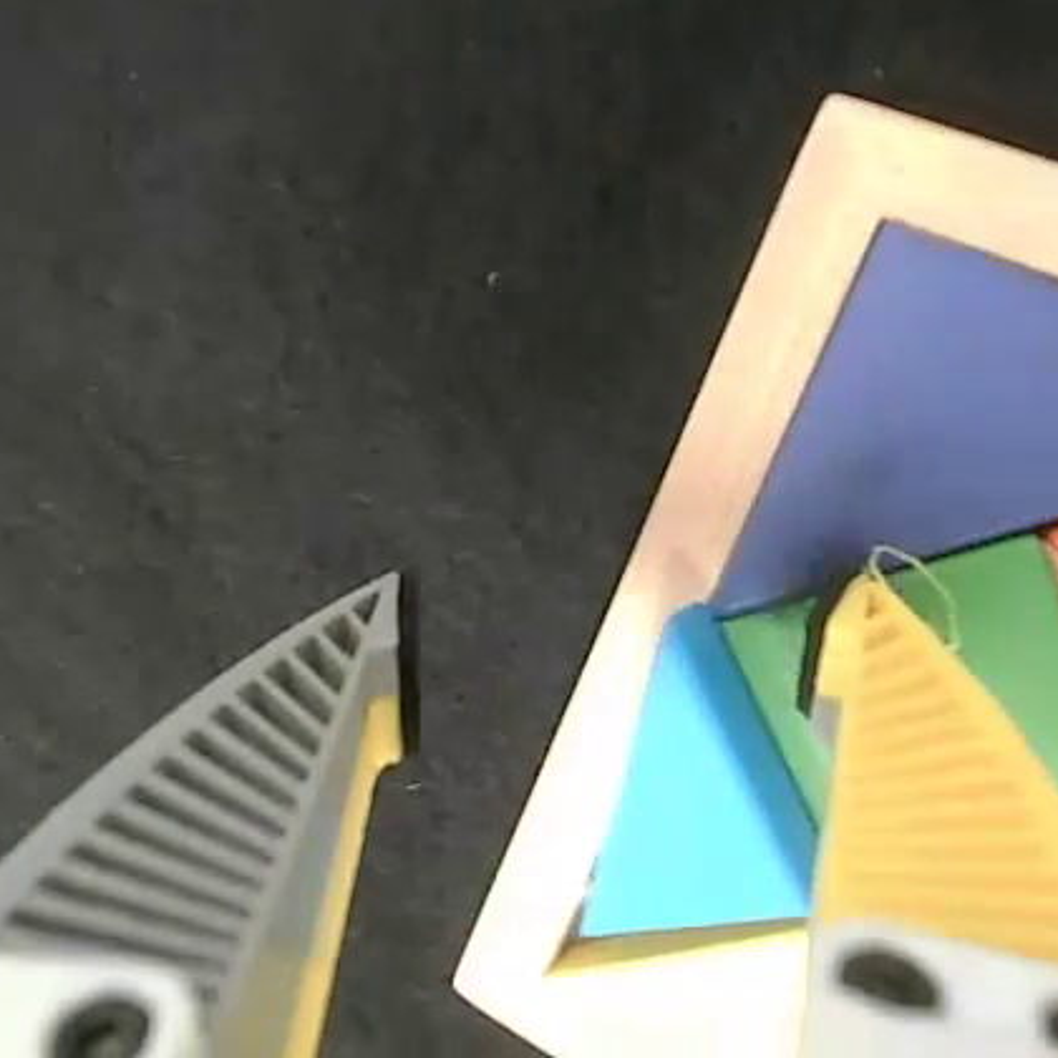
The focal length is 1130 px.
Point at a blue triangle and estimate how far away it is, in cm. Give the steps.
Location: (711, 837)
Endpoints: (628, 767), (808, 816)
Apparent size = √((808 − 628)² + (816 − 767)²) = 187 px
True size ≈ 2.5 cm
Depth = focal length × true size / apparent size = 1130 × 2.5 / 187 = 15.1 cm
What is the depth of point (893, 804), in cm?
9.6
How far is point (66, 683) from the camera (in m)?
0.207
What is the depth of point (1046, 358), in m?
0.132
